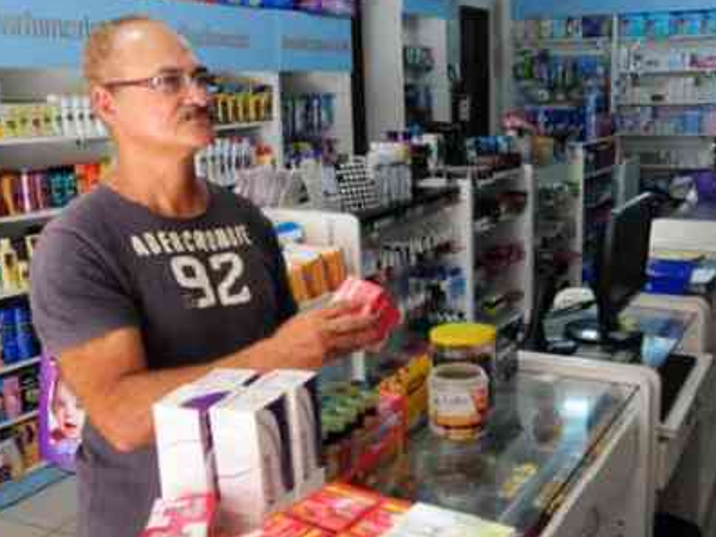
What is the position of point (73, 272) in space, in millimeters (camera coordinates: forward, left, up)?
(1551, 486, -8)

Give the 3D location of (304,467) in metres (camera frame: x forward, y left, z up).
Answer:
(1.19, 0.07, -0.27)

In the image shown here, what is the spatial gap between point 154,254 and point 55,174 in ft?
10.5

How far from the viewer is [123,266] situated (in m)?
1.64

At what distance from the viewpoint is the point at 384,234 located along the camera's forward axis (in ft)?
16.5

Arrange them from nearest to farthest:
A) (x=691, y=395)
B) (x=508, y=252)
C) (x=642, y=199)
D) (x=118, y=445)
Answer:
1. (x=118, y=445)
2. (x=691, y=395)
3. (x=642, y=199)
4. (x=508, y=252)

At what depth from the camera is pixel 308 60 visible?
633 centimetres

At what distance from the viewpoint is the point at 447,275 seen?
5.40 meters

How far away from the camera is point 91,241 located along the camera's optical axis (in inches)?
62.9

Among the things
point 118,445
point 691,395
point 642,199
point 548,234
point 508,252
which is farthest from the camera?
point 548,234

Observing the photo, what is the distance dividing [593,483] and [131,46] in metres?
1.24

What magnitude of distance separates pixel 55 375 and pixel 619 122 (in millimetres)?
9586

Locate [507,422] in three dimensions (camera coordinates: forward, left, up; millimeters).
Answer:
(1931, -334, -344)

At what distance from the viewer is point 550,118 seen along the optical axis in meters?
10.8

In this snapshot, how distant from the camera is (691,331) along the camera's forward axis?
3.32m

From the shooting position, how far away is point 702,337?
335 centimetres

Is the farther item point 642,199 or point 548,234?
point 548,234

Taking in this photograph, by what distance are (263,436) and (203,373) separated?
0.39 meters

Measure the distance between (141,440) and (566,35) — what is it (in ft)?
33.5

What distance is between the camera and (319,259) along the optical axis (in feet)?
12.3

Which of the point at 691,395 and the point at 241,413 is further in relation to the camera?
the point at 691,395

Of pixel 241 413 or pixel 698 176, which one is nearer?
pixel 241 413

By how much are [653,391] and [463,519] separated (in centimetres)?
121
